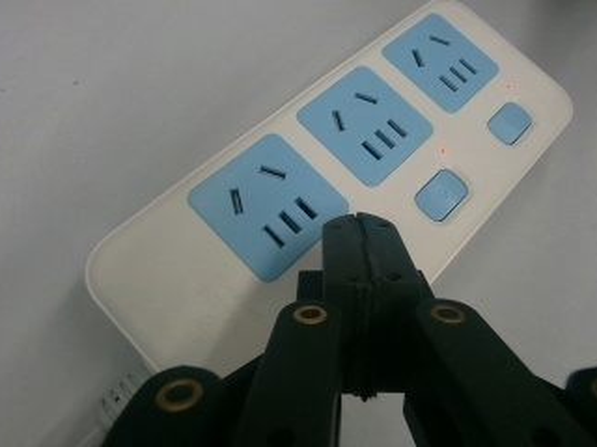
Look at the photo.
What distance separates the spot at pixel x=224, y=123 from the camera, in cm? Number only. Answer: 15.6
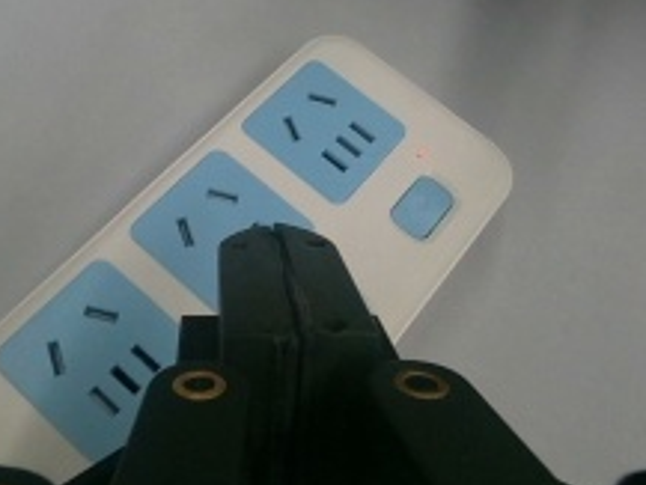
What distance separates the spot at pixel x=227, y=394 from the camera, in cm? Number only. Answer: 6.6
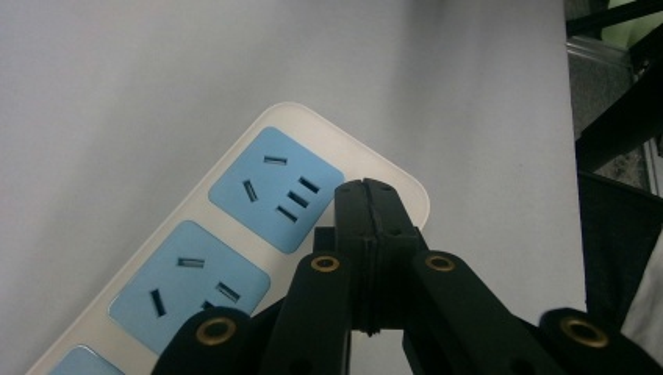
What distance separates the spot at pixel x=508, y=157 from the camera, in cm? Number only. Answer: 16.4
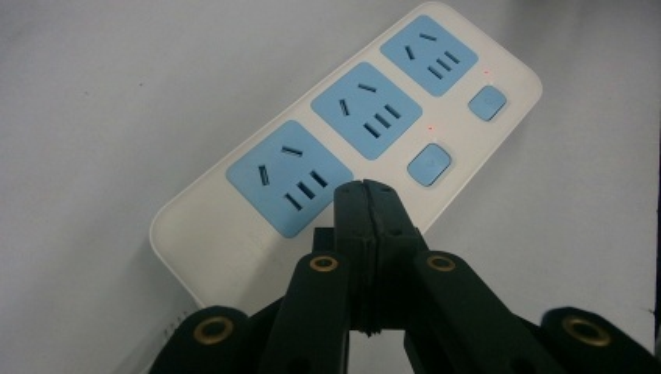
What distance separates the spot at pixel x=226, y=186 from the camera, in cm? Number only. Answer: 11.8
